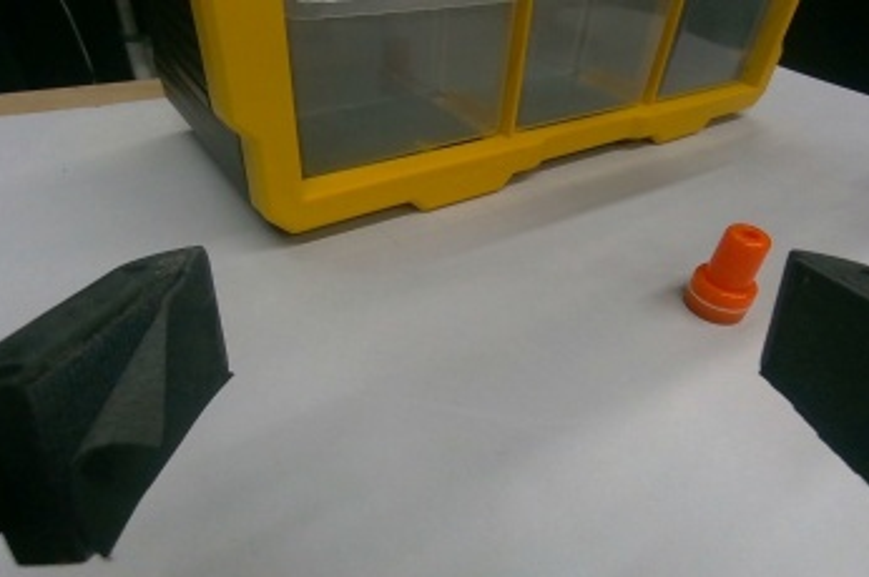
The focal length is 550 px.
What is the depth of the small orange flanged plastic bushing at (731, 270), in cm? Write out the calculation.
Physical size ≈ 4.0 cm
Edges: (707, 319), (753, 227)
Apparent size = sqrt((753 - 707)^2 + (319 - 227)^2) = 103 px
Distance from the camera = focal length * physical size / apparent size = 550 * 4.0 / 103 = 21.4 cm
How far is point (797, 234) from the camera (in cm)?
29.3
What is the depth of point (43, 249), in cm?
21.9
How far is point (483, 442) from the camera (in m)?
0.168
